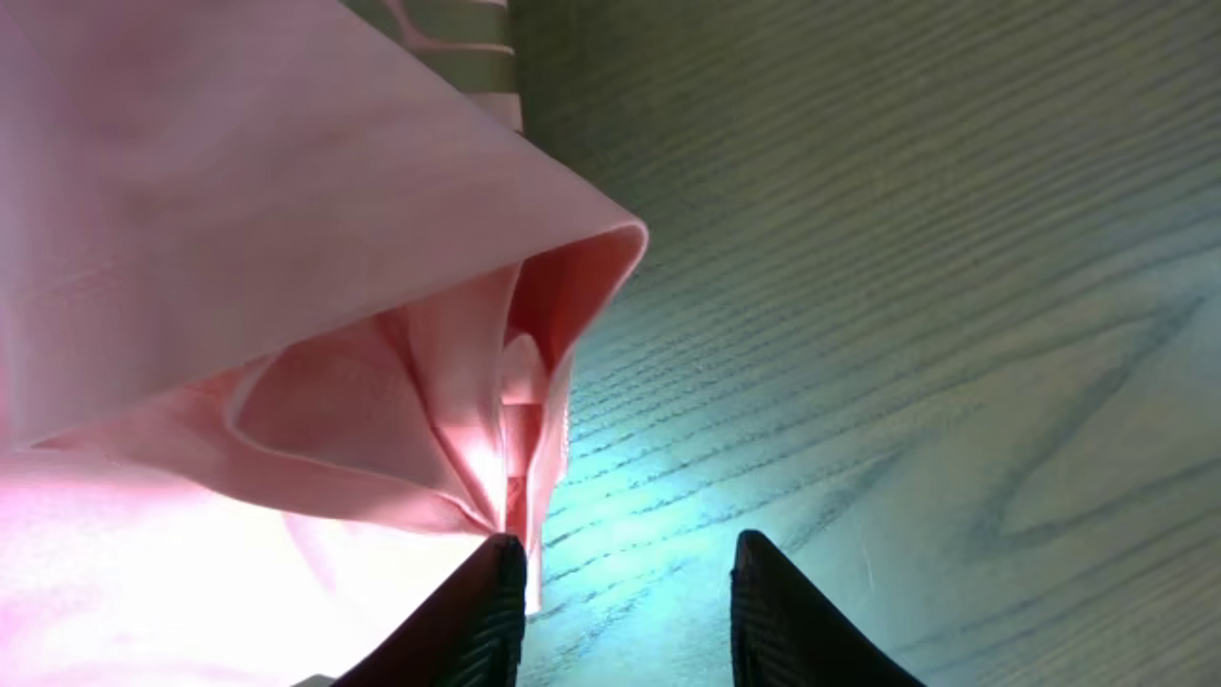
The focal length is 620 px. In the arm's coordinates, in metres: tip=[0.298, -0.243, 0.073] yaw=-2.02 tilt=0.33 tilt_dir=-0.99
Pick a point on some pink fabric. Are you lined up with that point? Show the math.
Pink fabric: pixel (315, 270)
Spot straight below the gripper: (562, 415)
Offset right in the picture ≈ -0.049 m
Offset up in the picture ≈ 0.043 m
Picture right, in the arm's axes = (cos(yaw), sin(yaw)) = (cos(-2.02), sin(-2.02)) = (-0.434, -0.901)
Picture up, in the arm's axes = (-sin(yaw), cos(yaw)) = (0.901, -0.434)
Move = offset right × picture right + offset up × picture up = -0.049 × (-0.434, -0.901) + 0.043 × (0.901, -0.434) = (0.060, 0.025) m
Goal = tip + move = (0.298, -0.243) + (0.060, 0.025) = (0.358, -0.218) m
Length of the move = √(0.060² + 0.025²) = 0.065 m
Lined up (within 0.02 m)? 0.065 ≥ 0.02, so no
